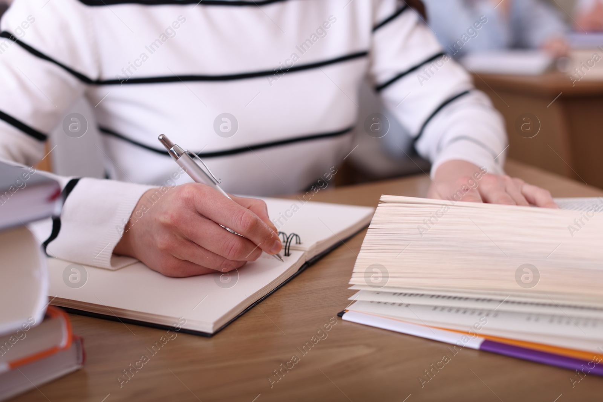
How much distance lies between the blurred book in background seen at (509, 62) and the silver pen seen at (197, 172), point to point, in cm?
105 centimetres.
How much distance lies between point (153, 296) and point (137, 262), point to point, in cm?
6 centimetres.
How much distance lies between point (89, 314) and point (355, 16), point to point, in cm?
48 centimetres.
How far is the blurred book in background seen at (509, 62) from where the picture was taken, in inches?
54 inches.
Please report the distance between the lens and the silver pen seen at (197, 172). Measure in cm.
48 centimetres.
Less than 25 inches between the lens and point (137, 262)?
Yes.
